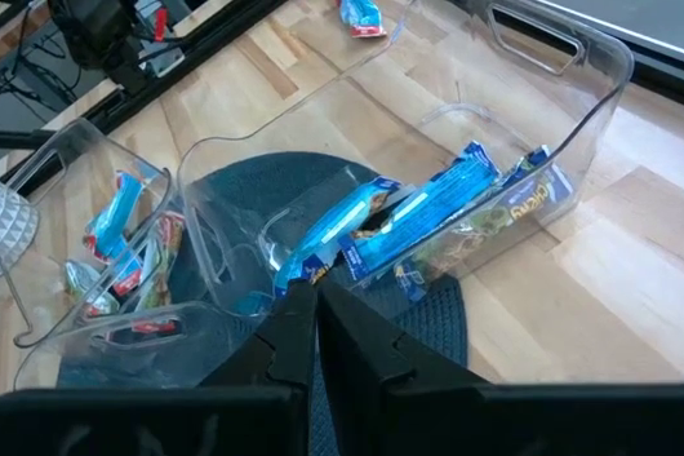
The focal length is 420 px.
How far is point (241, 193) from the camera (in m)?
0.44
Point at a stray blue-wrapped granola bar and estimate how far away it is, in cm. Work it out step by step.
Location: (372, 247)
Edges: (347, 263), (489, 160)
Span in pixels = √((489 − 347)² + (263 − 160)²) = 175 px
True span ≈ 12.9 cm
Depth = focal length × true span ÷ span in pixels = 420 × 12.9 ÷ 175 = 31.0 cm
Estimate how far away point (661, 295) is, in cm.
23.6
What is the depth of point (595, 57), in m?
0.33
